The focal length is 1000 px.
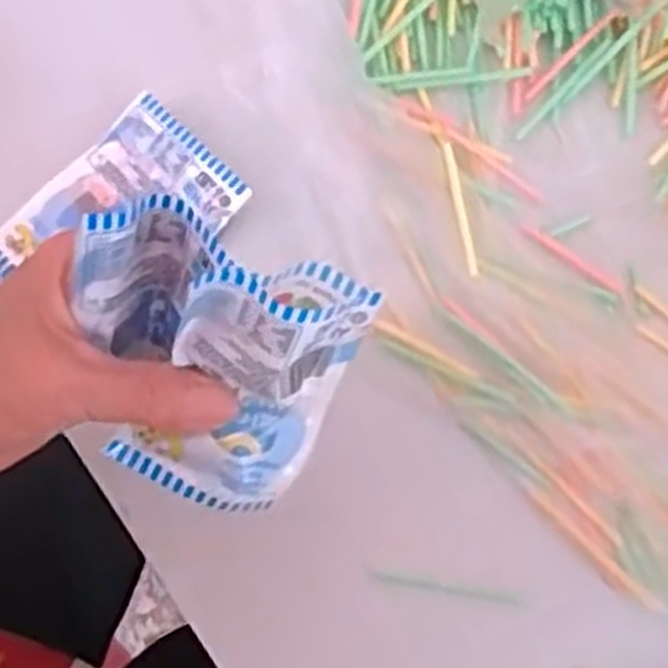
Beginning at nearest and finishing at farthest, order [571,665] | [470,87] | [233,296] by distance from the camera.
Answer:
[233,296], [571,665], [470,87]

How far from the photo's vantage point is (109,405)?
315mm

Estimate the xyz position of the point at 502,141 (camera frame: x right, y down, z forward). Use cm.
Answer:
(7.7, -8.9, 45.8)

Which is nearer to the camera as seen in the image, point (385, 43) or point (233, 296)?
point (233, 296)

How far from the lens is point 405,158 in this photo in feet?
1.461

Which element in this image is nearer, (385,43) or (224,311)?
(224,311)

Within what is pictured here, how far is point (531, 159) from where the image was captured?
0.455 meters

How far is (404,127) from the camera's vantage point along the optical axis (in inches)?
17.63

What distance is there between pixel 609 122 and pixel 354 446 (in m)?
0.188

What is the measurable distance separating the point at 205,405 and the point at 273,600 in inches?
5.53

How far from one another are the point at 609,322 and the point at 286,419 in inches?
6.97

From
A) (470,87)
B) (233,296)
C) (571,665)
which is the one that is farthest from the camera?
(470,87)

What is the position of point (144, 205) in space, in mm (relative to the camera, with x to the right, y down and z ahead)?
(-57, -39, 294)

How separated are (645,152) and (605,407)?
0.118 meters

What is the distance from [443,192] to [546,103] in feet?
0.220

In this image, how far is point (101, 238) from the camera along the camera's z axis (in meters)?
0.289

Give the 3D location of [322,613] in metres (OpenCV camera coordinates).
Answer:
(-0.005, 0.115, 0.427)

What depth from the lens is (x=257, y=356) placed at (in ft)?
0.962

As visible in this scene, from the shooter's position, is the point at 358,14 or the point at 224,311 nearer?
the point at 224,311

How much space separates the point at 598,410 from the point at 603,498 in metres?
0.036

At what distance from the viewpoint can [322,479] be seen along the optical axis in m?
0.431

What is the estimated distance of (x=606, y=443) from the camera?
428 mm

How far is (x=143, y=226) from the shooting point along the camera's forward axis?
0.301 metres
